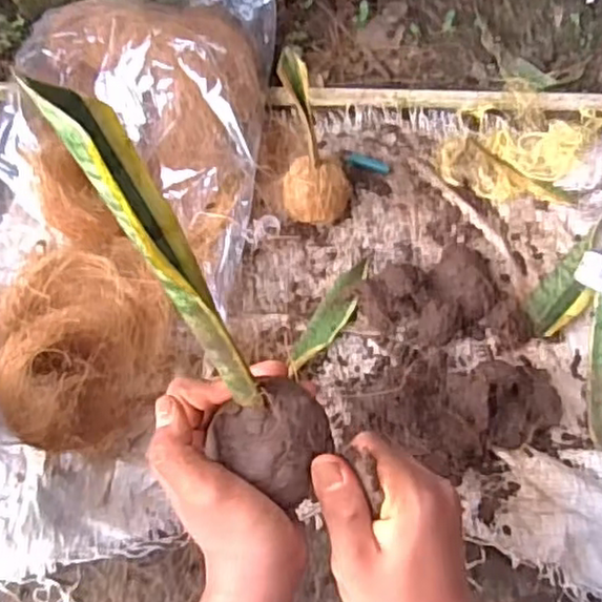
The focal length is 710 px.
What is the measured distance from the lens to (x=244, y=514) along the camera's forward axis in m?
0.34

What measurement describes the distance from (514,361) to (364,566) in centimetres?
43.8

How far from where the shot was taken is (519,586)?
663mm

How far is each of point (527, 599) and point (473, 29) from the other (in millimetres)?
679

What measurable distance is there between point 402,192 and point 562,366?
10.39 inches

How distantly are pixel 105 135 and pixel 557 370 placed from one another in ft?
1.95

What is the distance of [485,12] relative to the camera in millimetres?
924

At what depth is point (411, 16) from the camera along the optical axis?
35.88 inches

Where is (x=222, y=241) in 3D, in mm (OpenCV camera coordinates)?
(-83, -64, 748)

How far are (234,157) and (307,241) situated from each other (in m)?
0.12

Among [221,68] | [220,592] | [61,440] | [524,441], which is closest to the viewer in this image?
[220,592]

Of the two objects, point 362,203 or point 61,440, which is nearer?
point 61,440

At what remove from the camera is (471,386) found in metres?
0.70

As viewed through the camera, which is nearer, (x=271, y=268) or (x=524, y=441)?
(x=524, y=441)

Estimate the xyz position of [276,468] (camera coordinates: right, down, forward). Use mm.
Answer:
(-12, 83, 351)

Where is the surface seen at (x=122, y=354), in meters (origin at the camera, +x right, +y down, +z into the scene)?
(-0.180, 0.054, 0.715)

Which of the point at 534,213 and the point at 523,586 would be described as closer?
the point at 523,586

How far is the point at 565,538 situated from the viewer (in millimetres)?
669

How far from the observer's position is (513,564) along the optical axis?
66.4 centimetres

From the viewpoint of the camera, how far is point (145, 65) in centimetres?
78.3

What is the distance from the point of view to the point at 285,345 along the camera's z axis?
0.74 m

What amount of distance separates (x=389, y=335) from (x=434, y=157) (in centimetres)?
23.6

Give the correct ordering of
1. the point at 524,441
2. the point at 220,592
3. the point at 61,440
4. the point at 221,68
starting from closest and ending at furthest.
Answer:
the point at 220,592 → the point at 61,440 → the point at 524,441 → the point at 221,68
